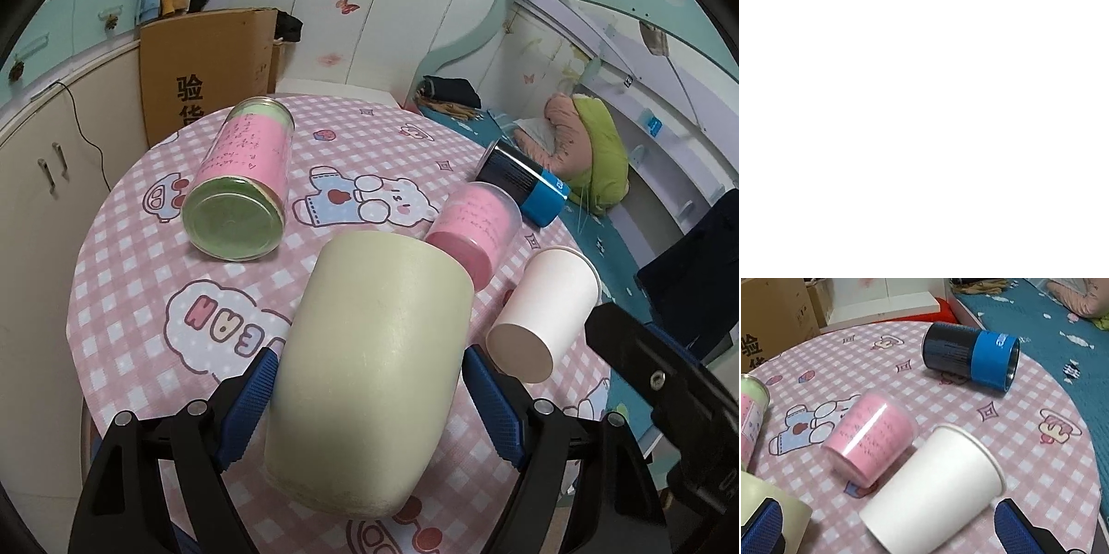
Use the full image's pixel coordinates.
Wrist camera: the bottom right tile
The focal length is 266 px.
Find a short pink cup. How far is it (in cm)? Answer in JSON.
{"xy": [869, 440], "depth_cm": 21.1}
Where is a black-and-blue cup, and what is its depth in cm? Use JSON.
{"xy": [973, 358], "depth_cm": 27.5}
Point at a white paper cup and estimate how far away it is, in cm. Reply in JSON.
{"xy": [934, 500], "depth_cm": 16.0}
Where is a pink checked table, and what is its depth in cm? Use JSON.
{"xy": [1037, 448], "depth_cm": 23.0}
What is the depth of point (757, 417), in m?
0.293
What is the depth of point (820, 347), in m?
0.465
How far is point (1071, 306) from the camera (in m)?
1.031
